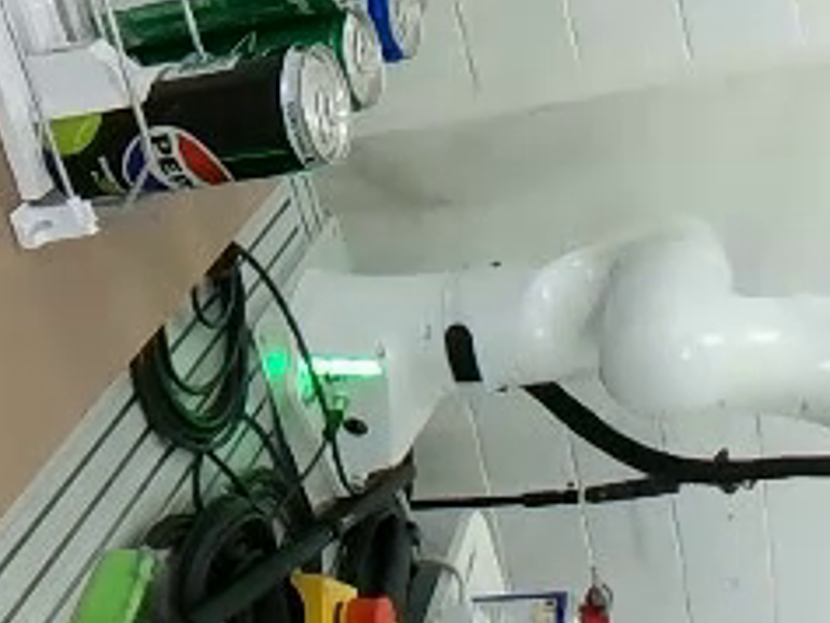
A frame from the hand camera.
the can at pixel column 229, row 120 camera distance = 21.0 in
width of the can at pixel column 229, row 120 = 2.1 in
